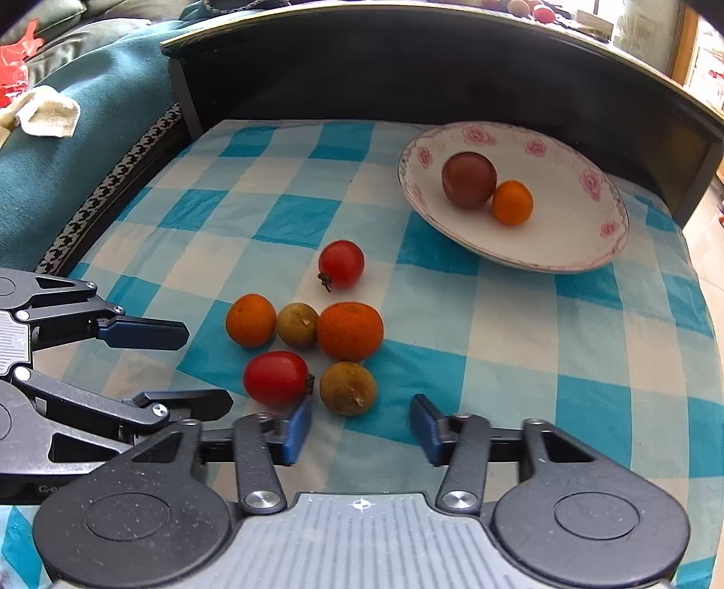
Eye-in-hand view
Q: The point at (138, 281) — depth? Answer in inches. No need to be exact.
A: 9 in.
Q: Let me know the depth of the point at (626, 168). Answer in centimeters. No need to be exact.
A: 24 cm.
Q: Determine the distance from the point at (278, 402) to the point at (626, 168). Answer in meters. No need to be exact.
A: 0.37 m.
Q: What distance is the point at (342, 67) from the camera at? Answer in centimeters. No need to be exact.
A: 26 cm.
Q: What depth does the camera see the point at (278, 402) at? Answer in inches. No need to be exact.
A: 6 in.
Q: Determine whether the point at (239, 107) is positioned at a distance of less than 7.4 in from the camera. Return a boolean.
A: False
